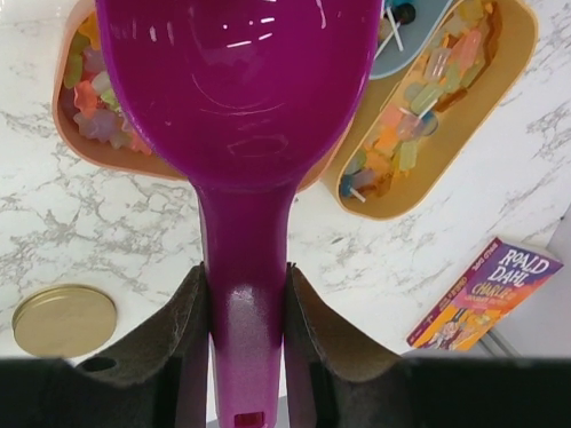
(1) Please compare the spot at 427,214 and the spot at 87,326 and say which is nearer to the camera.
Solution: The spot at 87,326
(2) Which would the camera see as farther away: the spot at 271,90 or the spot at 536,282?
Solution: The spot at 536,282
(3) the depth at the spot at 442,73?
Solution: Roughly 0.359 meters
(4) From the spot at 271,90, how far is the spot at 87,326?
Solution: Roughly 0.356 meters
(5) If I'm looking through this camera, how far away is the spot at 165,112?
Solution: Roughly 0.096 meters
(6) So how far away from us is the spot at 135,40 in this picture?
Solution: Roughly 0.089 meters
